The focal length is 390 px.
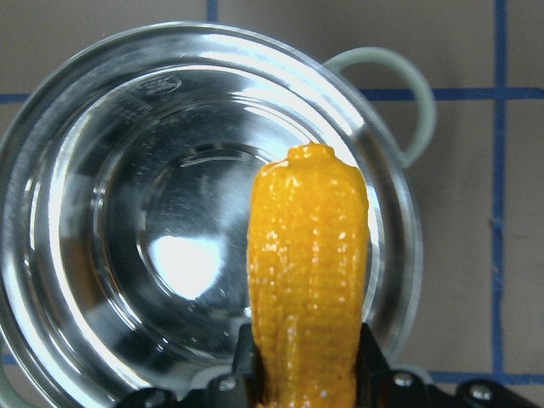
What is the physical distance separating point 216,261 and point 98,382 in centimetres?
10.9

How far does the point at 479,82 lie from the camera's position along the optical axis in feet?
1.01

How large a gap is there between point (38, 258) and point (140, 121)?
103 mm

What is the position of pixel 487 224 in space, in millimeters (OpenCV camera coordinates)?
(166, 19, 309)

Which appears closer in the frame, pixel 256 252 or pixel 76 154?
pixel 256 252

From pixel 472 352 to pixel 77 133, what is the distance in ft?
1.07

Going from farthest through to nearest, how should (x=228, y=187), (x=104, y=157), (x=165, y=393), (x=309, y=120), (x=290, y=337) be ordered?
(x=228, y=187)
(x=104, y=157)
(x=309, y=120)
(x=290, y=337)
(x=165, y=393)

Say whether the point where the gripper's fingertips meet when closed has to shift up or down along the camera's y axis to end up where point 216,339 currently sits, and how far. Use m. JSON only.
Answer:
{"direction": "down", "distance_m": 0.041}

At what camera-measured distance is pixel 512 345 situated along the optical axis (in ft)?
1.01

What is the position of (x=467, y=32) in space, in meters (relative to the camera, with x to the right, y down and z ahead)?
(0.149, -0.133, 0.307)

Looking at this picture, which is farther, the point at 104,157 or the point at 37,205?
the point at 104,157

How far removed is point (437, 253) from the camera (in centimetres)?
31.2

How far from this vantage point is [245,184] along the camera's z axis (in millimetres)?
292

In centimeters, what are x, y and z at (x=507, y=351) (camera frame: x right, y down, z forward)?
(18.3, 11.9, 30.9)

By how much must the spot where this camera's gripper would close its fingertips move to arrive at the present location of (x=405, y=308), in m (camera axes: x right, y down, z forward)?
(0.058, -0.002, 0.053)

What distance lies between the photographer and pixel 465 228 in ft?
1.02

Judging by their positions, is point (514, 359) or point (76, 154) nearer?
point (76, 154)

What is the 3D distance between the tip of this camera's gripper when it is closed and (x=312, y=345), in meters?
0.03

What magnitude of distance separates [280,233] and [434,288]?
0.740 ft

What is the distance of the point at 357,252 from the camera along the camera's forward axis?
134mm

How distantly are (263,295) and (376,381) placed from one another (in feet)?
0.14

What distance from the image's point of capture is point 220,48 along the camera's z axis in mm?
202

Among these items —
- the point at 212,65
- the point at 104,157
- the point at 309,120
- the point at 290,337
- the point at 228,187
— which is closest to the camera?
the point at 290,337

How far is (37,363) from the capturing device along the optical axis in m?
0.21

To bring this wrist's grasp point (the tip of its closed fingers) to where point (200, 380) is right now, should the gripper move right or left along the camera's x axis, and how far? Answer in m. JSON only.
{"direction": "left", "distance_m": 0.062}

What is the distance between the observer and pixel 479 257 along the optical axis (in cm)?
31.0

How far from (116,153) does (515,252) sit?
306 mm
